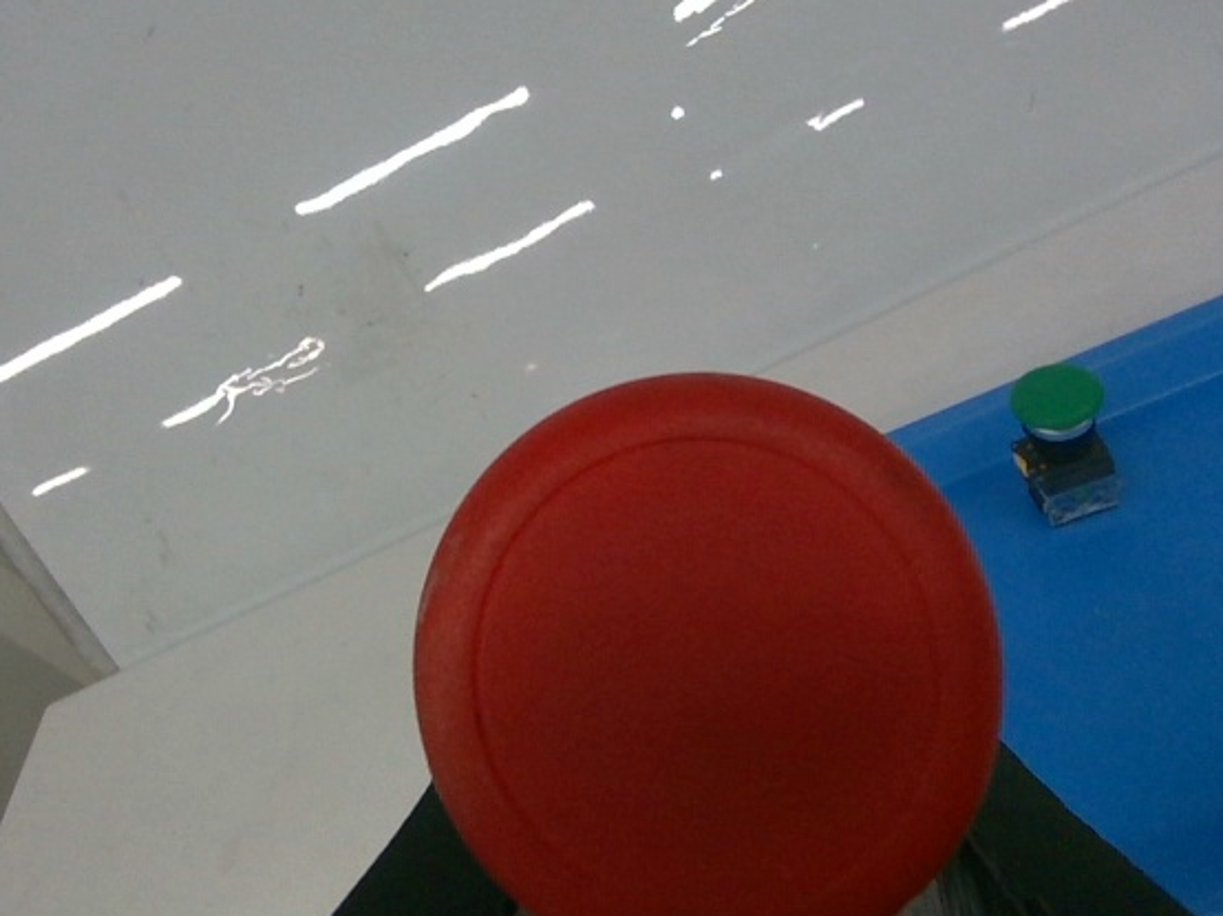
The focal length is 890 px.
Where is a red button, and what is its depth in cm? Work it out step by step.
Pixel: (707, 643)
Opposite edges: (413, 650), (1001, 650)
Size in the image = 1001 − 413 = 588 px
Actual size ≈ 4.3 cm
Distance from the camera = focal length × actual size / size in the image = 890 × 4.3 / 588 = 6.5 cm
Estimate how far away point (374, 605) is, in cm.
60.5
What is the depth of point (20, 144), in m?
0.580
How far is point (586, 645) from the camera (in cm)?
6.3
